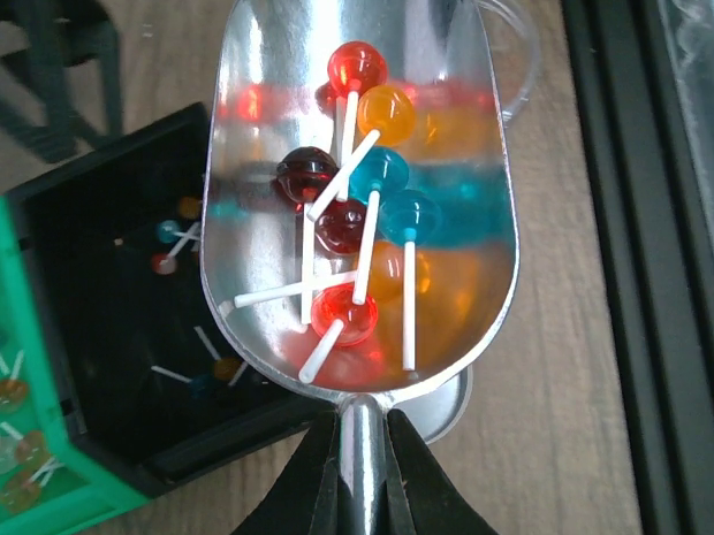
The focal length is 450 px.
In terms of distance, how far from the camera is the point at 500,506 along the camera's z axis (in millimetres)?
252

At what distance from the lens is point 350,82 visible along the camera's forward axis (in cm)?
19.0

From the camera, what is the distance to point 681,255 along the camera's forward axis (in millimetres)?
269

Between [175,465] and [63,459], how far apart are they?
0.172 ft

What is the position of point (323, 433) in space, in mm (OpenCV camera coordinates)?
(-6, 30, 80)

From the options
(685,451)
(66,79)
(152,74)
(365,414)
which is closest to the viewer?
(365,414)

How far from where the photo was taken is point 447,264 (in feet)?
0.52

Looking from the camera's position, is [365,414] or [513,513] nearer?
[365,414]

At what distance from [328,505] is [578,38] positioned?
0.35m

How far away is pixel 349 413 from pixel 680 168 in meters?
0.30

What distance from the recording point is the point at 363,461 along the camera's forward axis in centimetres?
6.8

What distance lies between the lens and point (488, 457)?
25.9cm

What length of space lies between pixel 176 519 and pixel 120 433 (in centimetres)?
7.6

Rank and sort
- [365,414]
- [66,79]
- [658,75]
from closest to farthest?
[365,414], [66,79], [658,75]

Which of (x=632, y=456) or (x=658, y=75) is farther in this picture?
(x=658, y=75)

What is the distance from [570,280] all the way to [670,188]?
0.09 m

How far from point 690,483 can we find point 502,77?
271mm

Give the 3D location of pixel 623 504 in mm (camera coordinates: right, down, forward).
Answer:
(148, 132, 245)

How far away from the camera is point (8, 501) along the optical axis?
28.6 cm

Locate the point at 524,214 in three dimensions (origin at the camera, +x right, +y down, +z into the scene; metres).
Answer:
(0.107, -0.034, 0.288)

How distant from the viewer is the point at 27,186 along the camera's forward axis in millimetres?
243

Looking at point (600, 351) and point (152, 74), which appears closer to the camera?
point (600, 351)

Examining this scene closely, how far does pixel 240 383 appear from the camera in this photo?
277mm
